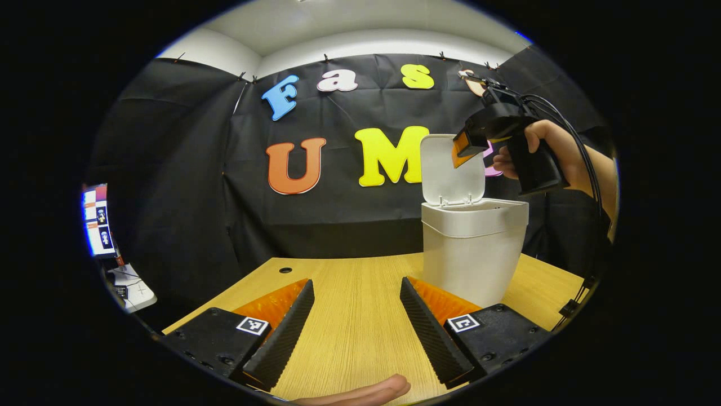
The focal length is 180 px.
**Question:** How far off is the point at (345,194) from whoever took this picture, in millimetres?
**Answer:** 734

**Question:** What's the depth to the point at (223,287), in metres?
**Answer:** 0.592

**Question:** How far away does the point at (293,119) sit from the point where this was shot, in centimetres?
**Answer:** 72.4

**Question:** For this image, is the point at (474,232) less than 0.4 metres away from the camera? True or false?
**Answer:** True.

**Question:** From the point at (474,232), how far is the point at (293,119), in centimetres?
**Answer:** 86.1

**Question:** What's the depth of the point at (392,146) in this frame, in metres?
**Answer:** 0.730

